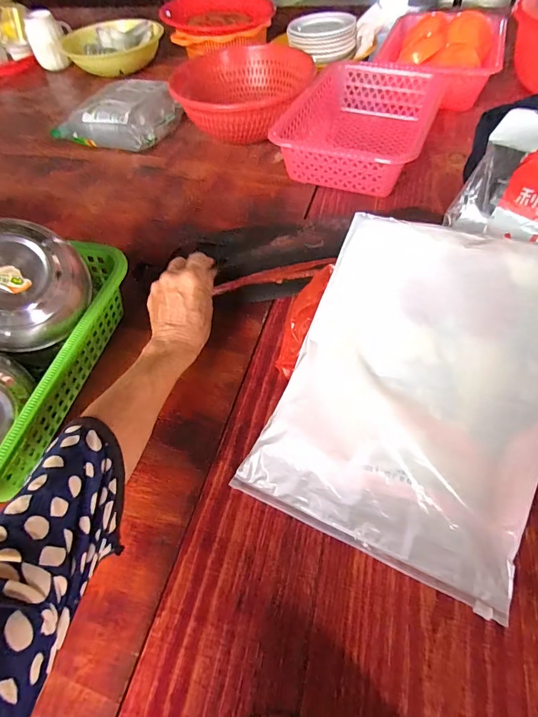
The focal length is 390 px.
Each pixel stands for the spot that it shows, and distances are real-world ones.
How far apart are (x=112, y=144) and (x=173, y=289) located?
543mm

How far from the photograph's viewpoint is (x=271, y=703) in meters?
0.276

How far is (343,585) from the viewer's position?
31.3 centimetres

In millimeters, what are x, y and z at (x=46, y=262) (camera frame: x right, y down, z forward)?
(-196, -85, 347)

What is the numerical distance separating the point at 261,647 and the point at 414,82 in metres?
0.844

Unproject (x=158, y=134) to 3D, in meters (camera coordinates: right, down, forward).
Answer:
(-0.214, -0.433, 0.761)

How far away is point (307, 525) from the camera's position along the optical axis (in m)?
0.338

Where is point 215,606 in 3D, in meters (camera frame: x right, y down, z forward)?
(-0.042, 0.194, 0.309)

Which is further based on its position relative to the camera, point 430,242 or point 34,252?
point 430,242

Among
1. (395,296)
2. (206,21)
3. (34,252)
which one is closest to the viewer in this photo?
(34,252)

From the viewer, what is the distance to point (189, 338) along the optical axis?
15.33 inches

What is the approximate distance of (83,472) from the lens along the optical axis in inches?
10.28

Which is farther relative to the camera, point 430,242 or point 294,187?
point 294,187

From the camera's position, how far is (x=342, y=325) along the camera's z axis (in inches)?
15.26

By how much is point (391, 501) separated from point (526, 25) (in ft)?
3.047

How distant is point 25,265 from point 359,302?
307mm

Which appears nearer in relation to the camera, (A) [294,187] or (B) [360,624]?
(B) [360,624]

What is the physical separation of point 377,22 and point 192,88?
1.424 ft

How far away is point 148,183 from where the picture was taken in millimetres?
677

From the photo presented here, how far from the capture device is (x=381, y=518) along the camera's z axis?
328mm

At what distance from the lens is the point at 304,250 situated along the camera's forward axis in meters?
0.461

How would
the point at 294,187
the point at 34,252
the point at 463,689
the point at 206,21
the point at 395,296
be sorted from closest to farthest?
the point at 463,689, the point at 34,252, the point at 395,296, the point at 294,187, the point at 206,21

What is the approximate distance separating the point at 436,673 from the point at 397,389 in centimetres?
20.9
